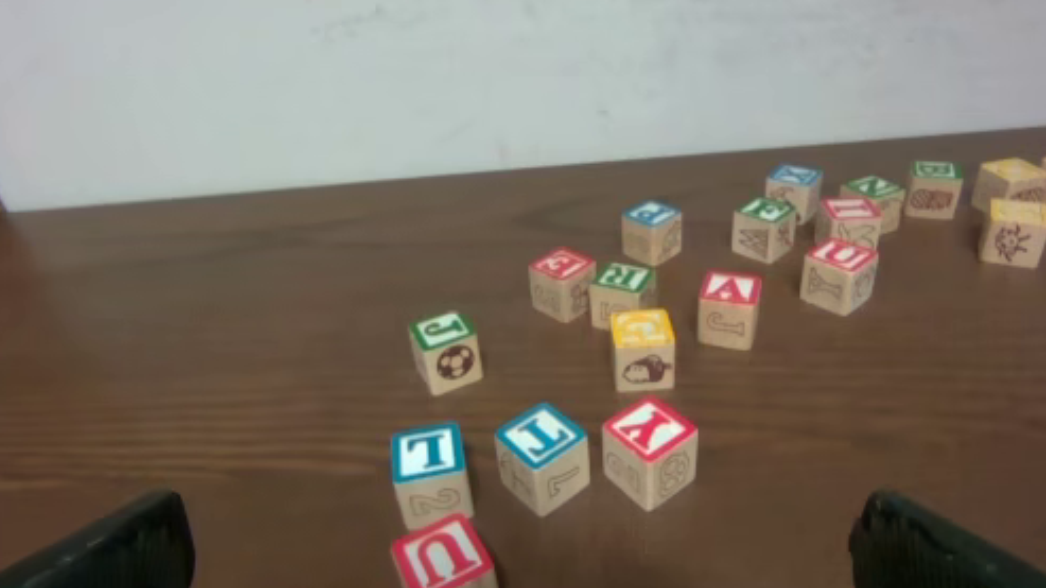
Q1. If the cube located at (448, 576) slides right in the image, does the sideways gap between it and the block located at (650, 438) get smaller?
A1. yes

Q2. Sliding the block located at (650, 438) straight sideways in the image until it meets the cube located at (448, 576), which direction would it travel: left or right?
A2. left

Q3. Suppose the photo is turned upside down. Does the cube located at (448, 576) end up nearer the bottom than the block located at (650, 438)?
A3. no

